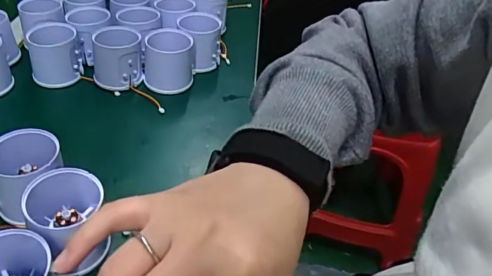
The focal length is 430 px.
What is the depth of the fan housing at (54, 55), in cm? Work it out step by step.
Opposite edges: (54, 22), (54, 88)
True size ≈ 7.4 cm
Size in the image = 88 - 22 = 66 px
Depth = focal length × true size / size in the image = 430 × 7.4 / 66 = 48.2 cm
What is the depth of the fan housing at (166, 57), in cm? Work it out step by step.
Opposite edges: (168, 28), (168, 94)
True size ≈ 7.4 cm
Size in the image = 94 - 28 = 66 px
Depth = focal length × true size / size in the image = 430 × 7.4 / 66 = 48.2 cm
